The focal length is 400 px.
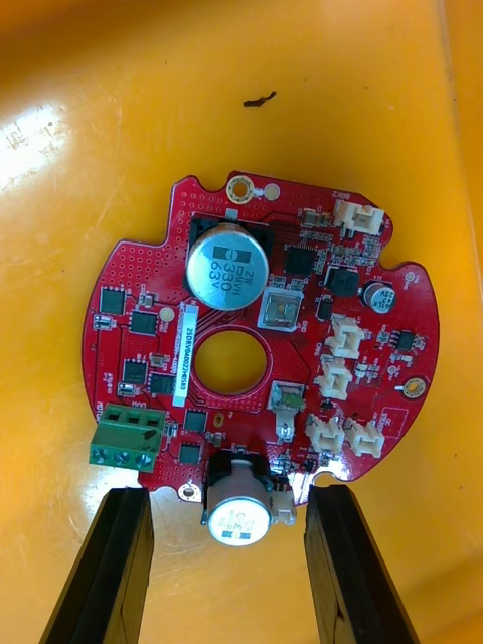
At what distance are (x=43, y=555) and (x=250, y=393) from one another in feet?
0.278

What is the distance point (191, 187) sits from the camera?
0.087 m

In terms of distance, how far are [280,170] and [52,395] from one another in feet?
0.266

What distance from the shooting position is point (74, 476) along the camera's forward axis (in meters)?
0.113

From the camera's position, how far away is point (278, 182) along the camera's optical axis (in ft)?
0.288

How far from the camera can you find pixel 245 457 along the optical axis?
0.108m

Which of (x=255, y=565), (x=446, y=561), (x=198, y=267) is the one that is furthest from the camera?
(x=446, y=561)

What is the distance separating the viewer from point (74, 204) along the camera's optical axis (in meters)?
0.088

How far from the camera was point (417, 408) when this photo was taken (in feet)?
0.354

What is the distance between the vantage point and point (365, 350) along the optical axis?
10.1cm

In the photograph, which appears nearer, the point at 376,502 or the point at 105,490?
the point at 105,490

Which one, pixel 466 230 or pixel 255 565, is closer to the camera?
pixel 466 230

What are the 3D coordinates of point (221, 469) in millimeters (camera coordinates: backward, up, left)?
(-105, -42, 3)

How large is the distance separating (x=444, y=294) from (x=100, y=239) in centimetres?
9.7

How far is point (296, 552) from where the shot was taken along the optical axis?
0.144 metres

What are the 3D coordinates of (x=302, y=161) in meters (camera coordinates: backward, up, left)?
(-0.095, 0.036, -0.017)

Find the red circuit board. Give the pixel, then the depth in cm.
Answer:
[266, 352], 10.1 cm
